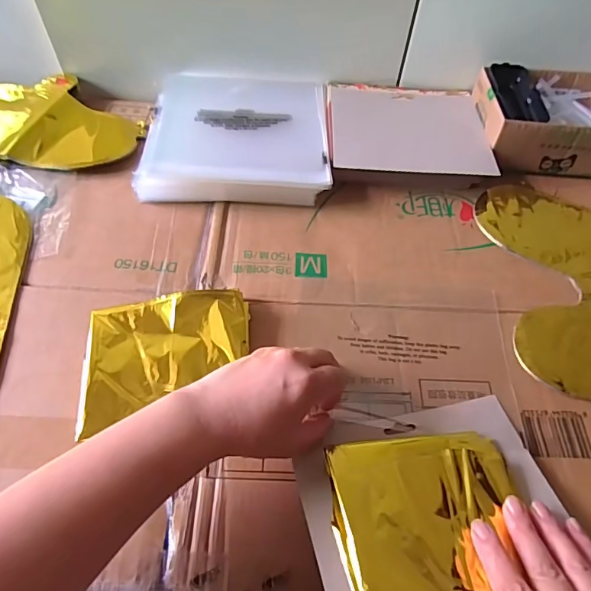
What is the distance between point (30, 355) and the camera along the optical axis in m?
0.415

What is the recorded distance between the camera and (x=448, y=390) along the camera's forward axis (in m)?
0.411

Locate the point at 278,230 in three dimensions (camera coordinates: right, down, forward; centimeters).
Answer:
(-2.0, -7.3, 51.4)

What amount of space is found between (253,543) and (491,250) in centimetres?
38.7

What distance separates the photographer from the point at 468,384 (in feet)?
1.362

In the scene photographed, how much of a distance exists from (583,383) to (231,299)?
1.094 feet

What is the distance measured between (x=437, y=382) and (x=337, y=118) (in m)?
0.366

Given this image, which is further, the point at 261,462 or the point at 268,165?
the point at 268,165

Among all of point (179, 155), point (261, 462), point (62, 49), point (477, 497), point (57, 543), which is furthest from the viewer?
point (62, 49)

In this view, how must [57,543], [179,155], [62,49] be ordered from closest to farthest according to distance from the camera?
[57,543] < [179,155] < [62,49]

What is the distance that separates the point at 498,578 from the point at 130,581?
0.249 metres

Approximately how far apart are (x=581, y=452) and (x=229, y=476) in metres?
0.299

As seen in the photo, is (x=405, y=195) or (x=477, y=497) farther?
(x=405, y=195)

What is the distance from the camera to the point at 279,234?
0.510m

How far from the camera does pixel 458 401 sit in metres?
0.405

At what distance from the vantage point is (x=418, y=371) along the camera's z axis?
0.419 m

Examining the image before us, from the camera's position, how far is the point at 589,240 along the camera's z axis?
1.699 feet

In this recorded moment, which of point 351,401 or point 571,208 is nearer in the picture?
point 351,401

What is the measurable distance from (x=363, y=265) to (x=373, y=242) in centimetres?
3.7

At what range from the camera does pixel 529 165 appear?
0.576 m

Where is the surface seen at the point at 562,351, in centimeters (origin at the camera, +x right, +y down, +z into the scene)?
(25.6, 5.4, 43.3)

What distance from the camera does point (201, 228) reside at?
51.4 cm

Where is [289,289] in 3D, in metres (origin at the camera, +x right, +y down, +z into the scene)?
(-0.007, -0.006, 0.463)
